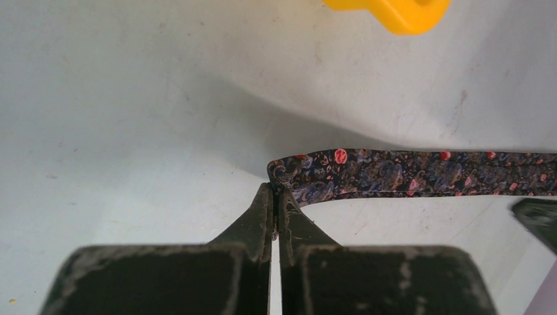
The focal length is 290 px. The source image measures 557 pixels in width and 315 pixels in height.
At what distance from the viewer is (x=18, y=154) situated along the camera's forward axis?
0.12 metres

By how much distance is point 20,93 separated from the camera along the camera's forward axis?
0.12 meters

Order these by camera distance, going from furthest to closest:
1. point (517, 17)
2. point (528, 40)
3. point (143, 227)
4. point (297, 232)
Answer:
point (528, 40), point (517, 17), point (143, 227), point (297, 232)

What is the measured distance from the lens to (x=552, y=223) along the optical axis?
0.569 feet

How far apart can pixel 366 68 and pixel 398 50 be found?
3.2 cm

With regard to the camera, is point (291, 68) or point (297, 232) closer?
point (297, 232)

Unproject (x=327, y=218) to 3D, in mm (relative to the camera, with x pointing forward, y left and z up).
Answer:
(224, -38, -47)

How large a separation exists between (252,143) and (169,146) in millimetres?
47

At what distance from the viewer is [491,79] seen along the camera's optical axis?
278 millimetres

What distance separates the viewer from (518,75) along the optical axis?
0.30 meters

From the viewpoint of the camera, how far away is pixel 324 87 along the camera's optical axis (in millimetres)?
186

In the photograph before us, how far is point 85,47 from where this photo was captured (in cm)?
12.2

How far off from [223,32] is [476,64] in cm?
23.7

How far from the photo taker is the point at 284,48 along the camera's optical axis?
16.5cm

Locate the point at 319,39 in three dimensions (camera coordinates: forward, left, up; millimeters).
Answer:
(174, -25, 71)

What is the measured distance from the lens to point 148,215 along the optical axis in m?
0.15

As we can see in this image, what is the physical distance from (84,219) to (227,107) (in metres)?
0.09

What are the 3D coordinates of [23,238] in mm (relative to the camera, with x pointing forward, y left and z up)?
(131, 115, -36)

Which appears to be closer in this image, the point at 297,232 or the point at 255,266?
the point at 255,266

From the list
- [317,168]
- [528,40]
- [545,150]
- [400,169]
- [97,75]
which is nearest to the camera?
[97,75]

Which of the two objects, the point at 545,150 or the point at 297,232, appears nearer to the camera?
the point at 297,232

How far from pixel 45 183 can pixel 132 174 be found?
0.04 metres

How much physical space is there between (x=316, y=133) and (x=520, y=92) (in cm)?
27.5
